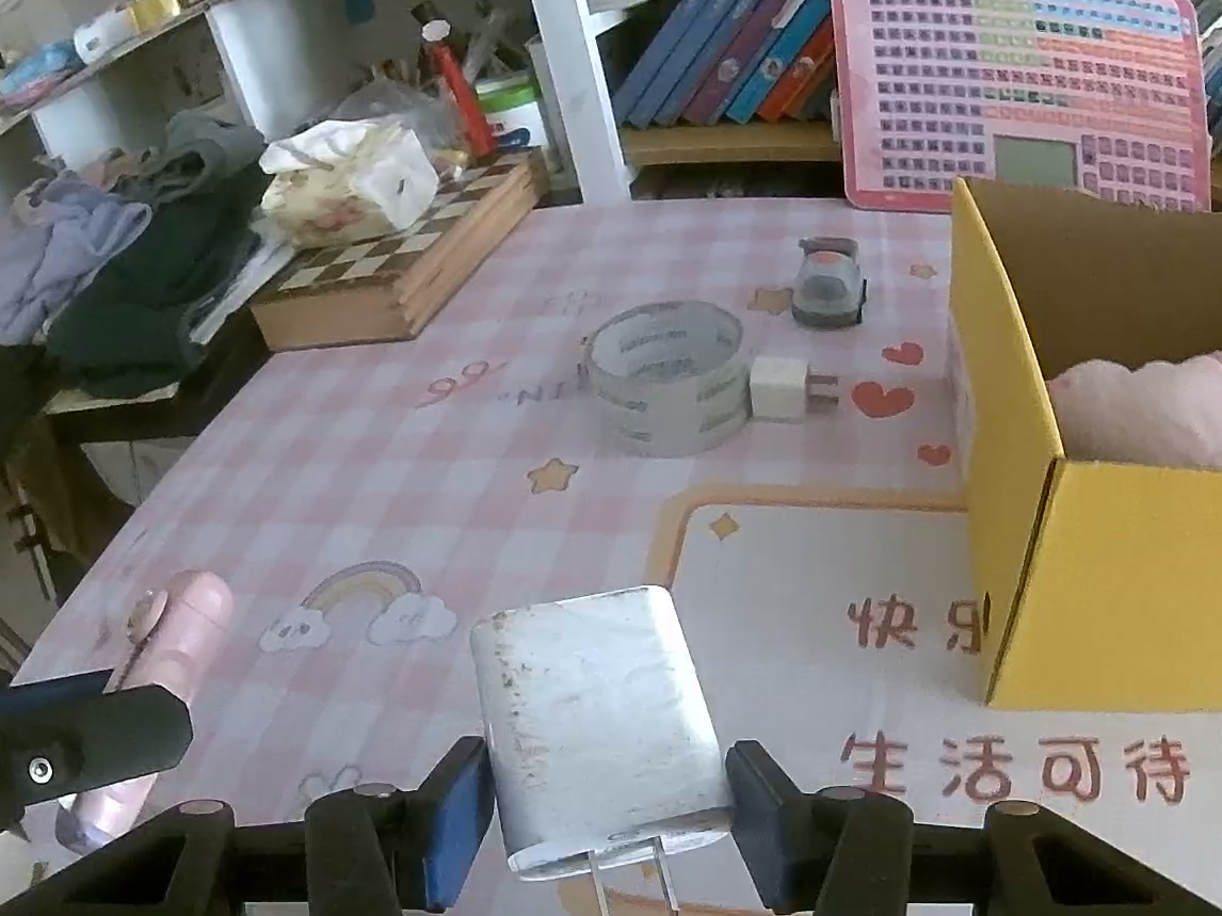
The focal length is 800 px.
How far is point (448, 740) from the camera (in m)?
0.307
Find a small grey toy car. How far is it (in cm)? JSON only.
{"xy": [830, 286], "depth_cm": 43.5}
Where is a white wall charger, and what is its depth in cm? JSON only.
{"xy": [595, 723], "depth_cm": 13.7}
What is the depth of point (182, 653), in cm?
16.4
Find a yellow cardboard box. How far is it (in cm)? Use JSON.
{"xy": [1198, 584], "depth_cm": 19.6}
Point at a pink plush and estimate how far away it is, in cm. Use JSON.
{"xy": [1144, 408], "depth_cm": 25.4}
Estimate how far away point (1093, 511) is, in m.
0.192
